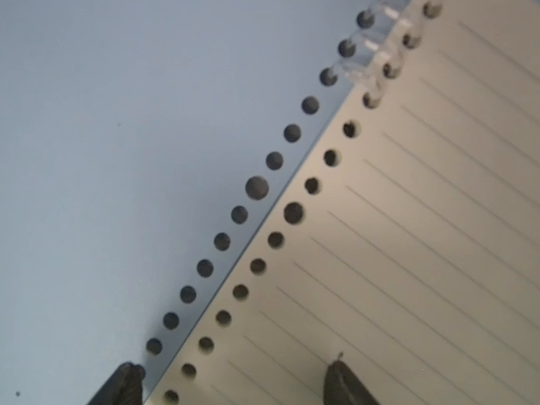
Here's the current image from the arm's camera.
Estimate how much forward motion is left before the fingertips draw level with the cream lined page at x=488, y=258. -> Still 1.5 cm.
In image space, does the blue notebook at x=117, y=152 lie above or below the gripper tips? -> In the photo, the blue notebook at x=117, y=152 is above the gripper tips.
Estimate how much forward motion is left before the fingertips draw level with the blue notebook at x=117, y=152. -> Still 3.7 cm.
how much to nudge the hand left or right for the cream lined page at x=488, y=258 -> Roughly 7.5 cm to the right for the cream lined page at x=488, y=258.
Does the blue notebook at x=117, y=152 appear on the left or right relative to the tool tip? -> It's left for the blue notebook at x=117, y=152.
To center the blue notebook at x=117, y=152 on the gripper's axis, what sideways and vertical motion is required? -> The sideways and vertical offset from the gripper's axis to the blue notebook at x=117, y=152 is 3.9 cm to the left and 5.3 cm up.
